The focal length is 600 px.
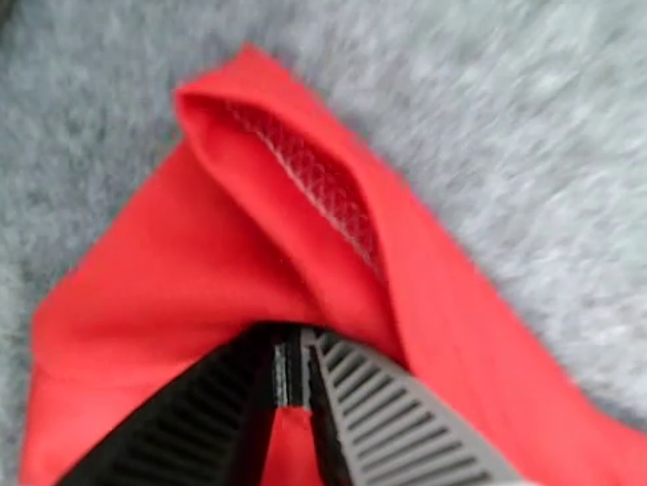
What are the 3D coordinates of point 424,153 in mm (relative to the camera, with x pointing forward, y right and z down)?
(116, 19, -17)

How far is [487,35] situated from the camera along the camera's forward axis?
0.358 feet

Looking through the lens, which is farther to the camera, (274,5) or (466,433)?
(274,5)

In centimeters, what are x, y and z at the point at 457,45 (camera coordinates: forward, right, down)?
(11.0, 2.4, -3.6)

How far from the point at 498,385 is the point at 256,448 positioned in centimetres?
4.9

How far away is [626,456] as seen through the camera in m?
0.128

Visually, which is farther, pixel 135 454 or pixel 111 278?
pixel 111 278

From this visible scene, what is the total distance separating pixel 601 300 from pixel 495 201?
3.1 cm

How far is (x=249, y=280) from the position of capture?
11.5cm

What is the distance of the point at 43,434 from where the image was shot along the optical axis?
0.128 meters

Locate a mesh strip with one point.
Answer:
(313,180)

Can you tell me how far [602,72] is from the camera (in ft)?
0.365

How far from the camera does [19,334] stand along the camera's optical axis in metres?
0.128

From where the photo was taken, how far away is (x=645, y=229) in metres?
0.120

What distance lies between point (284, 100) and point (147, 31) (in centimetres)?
2.9

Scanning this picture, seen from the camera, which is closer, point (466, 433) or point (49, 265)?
point (466, 433)

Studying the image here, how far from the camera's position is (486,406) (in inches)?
4.58
